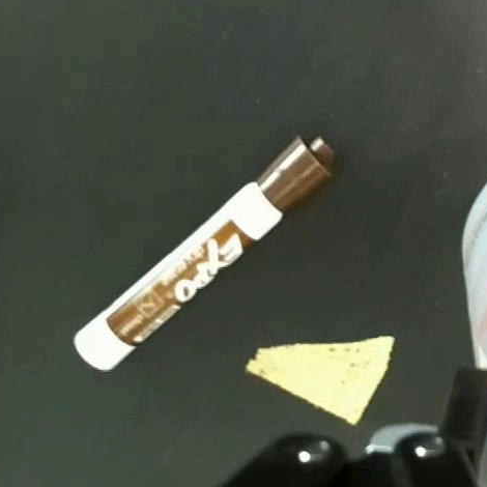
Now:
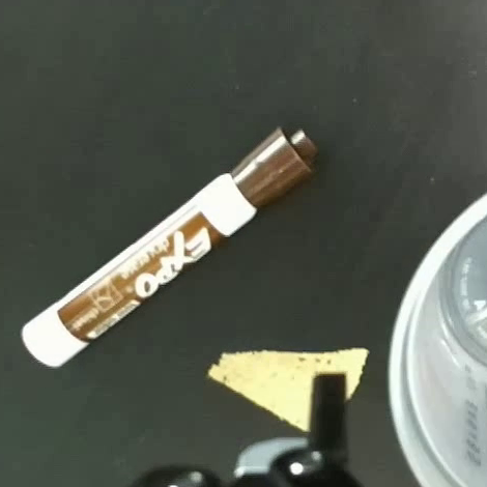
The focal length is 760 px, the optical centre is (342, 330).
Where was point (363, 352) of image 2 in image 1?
[389, 340]
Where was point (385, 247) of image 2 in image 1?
[405, 239]
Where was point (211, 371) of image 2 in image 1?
[249, 365]
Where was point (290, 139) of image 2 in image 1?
[310, 146]
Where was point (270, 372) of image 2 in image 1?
[304, 363]
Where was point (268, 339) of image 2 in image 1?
[301, 332]
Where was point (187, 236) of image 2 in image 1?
[219, 243]
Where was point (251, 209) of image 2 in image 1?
[277, 214]
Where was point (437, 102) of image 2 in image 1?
[445, 100]
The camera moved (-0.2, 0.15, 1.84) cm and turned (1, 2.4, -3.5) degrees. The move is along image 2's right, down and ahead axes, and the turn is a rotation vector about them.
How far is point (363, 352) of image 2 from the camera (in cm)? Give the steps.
In image 1: (389, 340)
Lens distortion: small
With the camera's turn undone = (389, 340) rotated by (-1, -2.4, 3.5) degrees = (356, 355)
Disparity in x = 356 - 363 = -7 px, too small to triangulate
Depth by eye ≈ 27.5 cm
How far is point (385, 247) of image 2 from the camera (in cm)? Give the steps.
In image 1: (405, 239)
Lens distortion: small
With the camera's turn undone = (405, 239) rotated by (-1, -2.4, 3.5) degrees = (378, 256)
Disparity in y = 256 - 247 = 9 px, too small to triangulate
Depth by eye ≈ 26.5 cm
